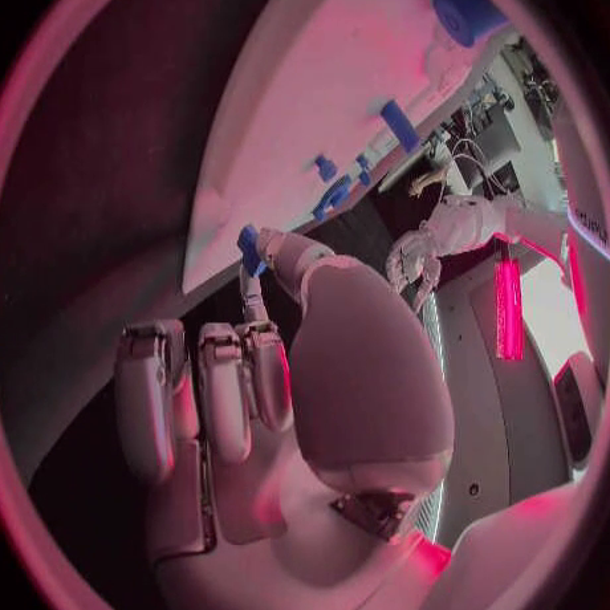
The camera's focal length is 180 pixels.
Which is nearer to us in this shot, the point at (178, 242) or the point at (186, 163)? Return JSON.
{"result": "point at (186, 163)"}
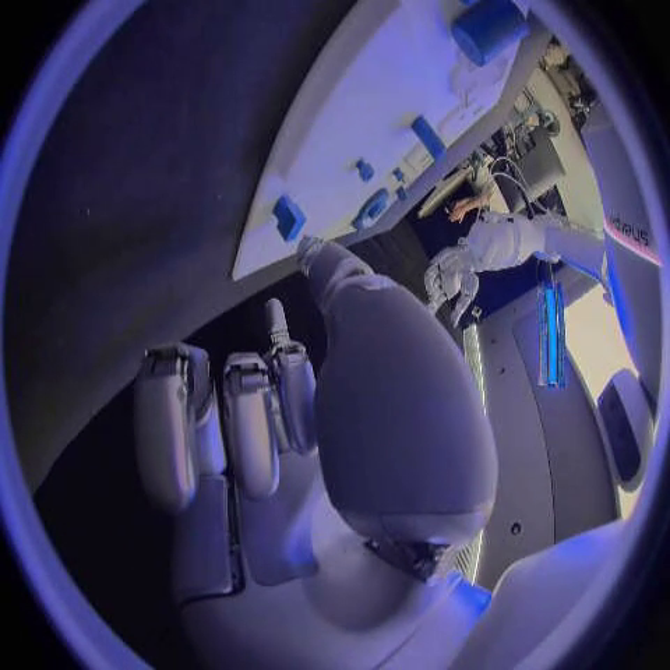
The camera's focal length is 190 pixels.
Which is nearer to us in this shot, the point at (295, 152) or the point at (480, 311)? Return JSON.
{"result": "point at (295, 152)"}
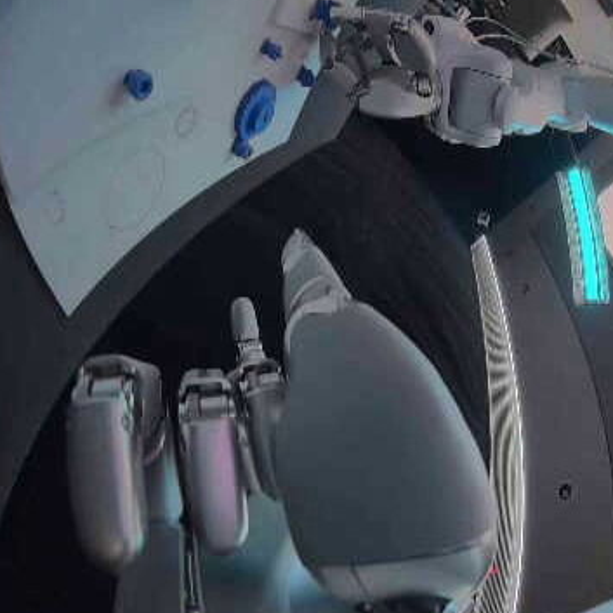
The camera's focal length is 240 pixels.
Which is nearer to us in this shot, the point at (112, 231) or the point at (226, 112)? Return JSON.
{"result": "point at (112, 231)"}
